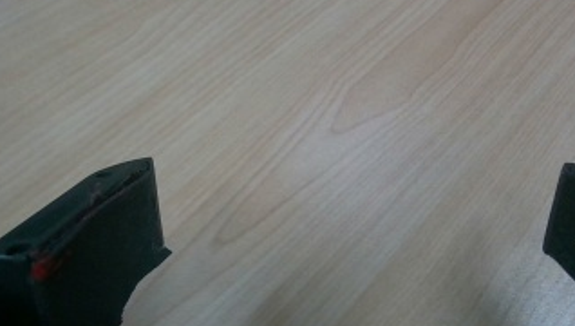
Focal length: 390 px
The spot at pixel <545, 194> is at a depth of 4.7 inches.
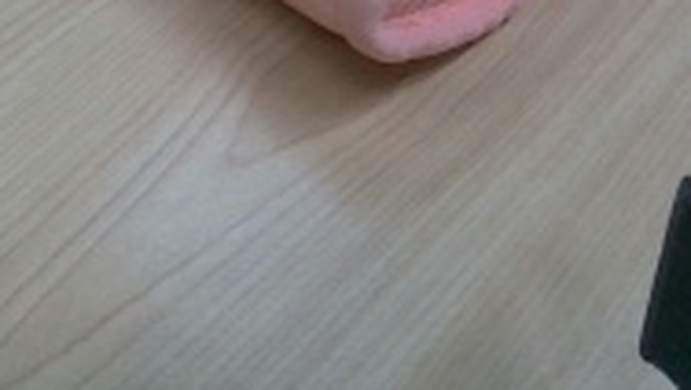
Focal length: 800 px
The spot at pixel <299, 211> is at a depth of 5.6 inches.
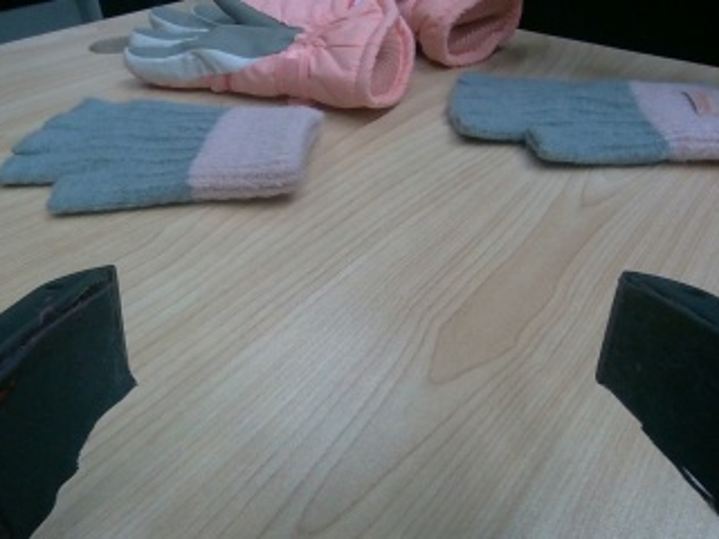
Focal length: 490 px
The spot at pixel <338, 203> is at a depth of 8.9 inches.
